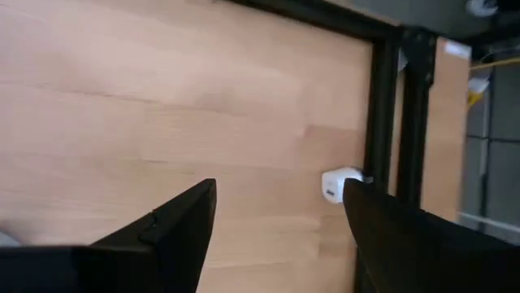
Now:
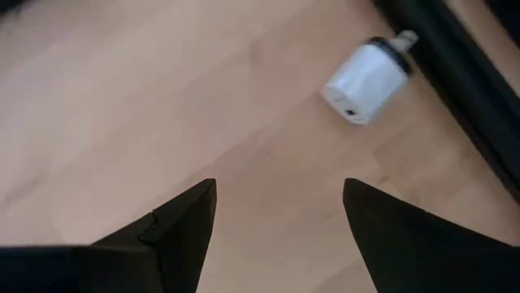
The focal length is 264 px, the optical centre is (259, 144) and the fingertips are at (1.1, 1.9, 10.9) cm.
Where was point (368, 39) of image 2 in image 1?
[354, 166]
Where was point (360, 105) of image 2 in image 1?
[339, 193]
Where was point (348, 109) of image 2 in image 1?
[331, 190]
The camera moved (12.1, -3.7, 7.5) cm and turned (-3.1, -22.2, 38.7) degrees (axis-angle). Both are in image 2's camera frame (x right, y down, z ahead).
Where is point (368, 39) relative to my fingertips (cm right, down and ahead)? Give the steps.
In image 1: (354, 166)
Lens distortion: small
Corrected for the turn = (354, 166) rotated by (3.1, 22.2, -38.7) degrees = (473, 36)
Shift in x = 473 - 368 = 105 px
Pixels from centre = 473 - 259 = 214 px
Depth = (focal length * move right - pixels from centre * move ahead) / shift = (264 * 12.1 - 214 * 7.5) / 105 = (3194.4 - 1605) / 105 = 1589.4 / 105 = 15.1 cm
Right of the camera = (x - centre x) * depth / focal length = (368 - 259) * 15.1 / 264 = 6.2 cm
Down from the camera = (y - centre y) * depth / focal length = (39 - 144) * 15.1 / 264 = -6.0 cm
From the fingertips = (right, down, depth) - fingertips = (6.2, -6.0, 15.1) - (1.1, 1.9, 10.9) = (5.1, -7.9, 4.2) cm
Between the fingers? no
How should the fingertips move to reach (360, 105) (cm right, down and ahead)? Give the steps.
In image 1: (339, 193)
Lens distortion: small
Corrected for the turn = (339, 193) rotated by (3.1, 22.2, -38.7) degrees = (477, 75)
Shift in x = 477 - 360 = 117 px
Pixels from centre = 477 - 259 = 218 px
Depth = (focal length * move right - pixels from centre * move ahead) / shift = (264 * 12.1 - 218 * 7.5) / 117 = (3194.4 - 1635) / 117 = 1559.4 / 117 = 13.3 cm
Right of the camera = (x - centre x) * depth / focal length = (360 - 259) * 13.3 / 264 = 5.1 cm
Down from the camera = (y - centre y) * depth / focal length = (105 - 144) * 13.3 / 264 = -2.0 cm
From the fingertips = (right, down, depth) - fingertips = (5.1, -2.0, 13.3) - (1.1, 1.9, 10.9) = (4.0, -3.9, 2.4) cm
Between the fingers? no
